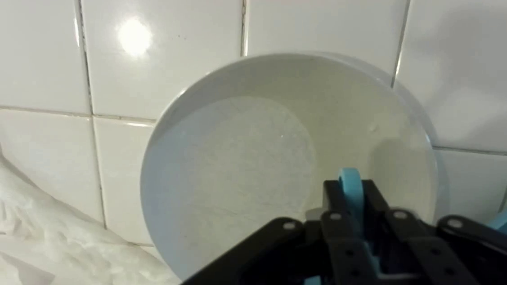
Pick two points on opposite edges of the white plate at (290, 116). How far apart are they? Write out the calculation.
Actual size ~ 19.9 cm
Opposite edges: (140, 185), (416, 120)
Size in the image = sqrt((416 - 140)**2 + (185 - 120)**2) = 284 px
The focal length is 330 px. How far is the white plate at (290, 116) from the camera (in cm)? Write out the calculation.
Distance from the camera = focal length * actual size / size in the image = 330 * 19.9 / 284 = 23.1 cm
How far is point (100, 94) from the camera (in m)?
0.245
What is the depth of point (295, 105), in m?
0.237
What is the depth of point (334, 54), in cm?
23.4
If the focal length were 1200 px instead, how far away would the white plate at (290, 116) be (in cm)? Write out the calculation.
Distance from the camera = focal length * actual size / size in the image = 1200 * 19.9 / 284 = 84.1 cm
